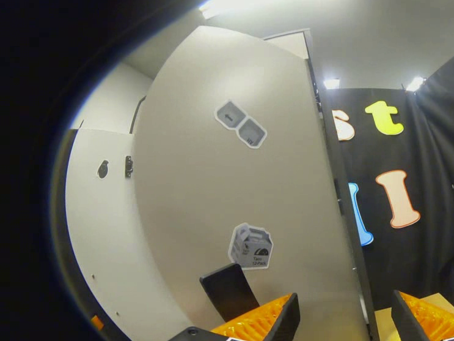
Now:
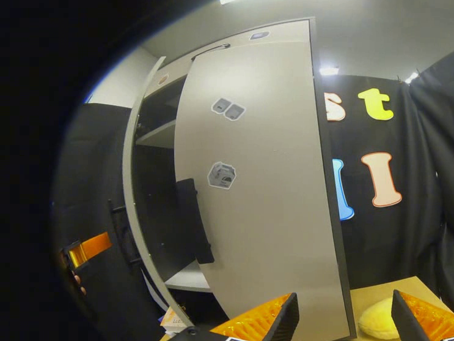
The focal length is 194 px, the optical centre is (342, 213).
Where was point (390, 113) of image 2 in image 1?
[399, 127]
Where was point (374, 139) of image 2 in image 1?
[387, 157]
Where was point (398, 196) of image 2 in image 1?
[416, 215]
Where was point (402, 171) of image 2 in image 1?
[418, 188]
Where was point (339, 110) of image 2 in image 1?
[348, 128]
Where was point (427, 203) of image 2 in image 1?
[446, 218]
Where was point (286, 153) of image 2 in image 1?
[306, 204]
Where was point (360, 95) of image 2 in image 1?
[367, 109]
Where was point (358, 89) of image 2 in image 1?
[365, 103]
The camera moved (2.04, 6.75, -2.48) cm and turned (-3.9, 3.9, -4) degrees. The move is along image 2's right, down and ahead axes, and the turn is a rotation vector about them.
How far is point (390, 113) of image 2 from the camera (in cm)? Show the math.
In image 1: (399, 127)
Lens distortion: too large to triangulate
Estimated depth ~ 102.1 cm
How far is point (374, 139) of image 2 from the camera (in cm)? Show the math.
In image 1: (387, 157)
Lens distortion: too large to triangulate
Estimated depth ~ 98.7 cm
